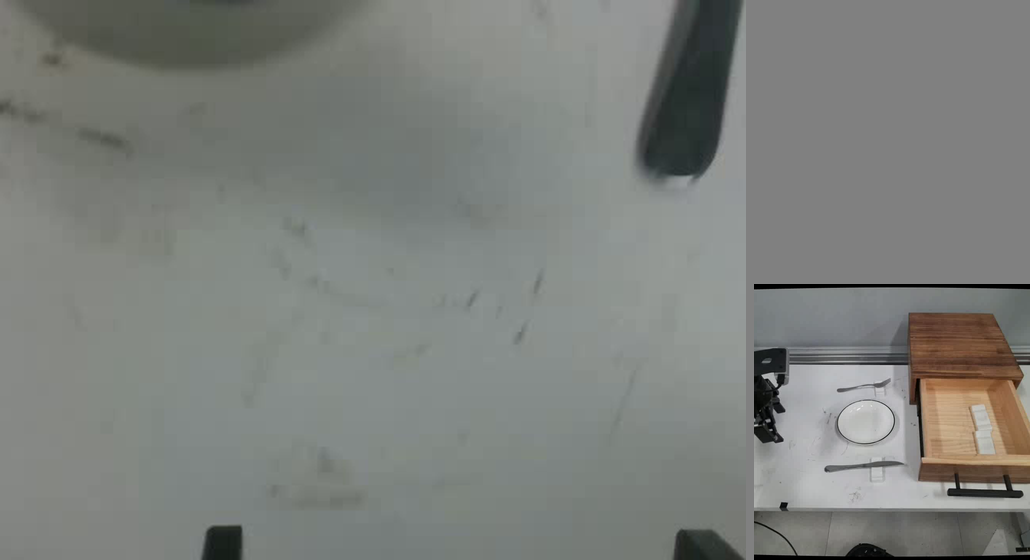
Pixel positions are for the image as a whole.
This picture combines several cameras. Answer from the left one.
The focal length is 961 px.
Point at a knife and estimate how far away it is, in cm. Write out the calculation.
Pixel: (689, 96)
Opposite edges: (653, 82), (727, 95)
Size in the image = sqrt((727 - 653)^2 + (95 - 82)^2) = 75 px
Actual size: about 2.1 cm
Distance from the camera = focal length * actual size / size in the image = 961 * 2.1 / 75 = 26.9 cm
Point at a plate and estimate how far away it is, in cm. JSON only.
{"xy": [183, 29], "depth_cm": 29.2}
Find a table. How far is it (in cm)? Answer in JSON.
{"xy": [308, 319], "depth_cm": 30.4}
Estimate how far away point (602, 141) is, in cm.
29.0
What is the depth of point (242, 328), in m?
0.305
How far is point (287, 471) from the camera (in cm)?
31.2
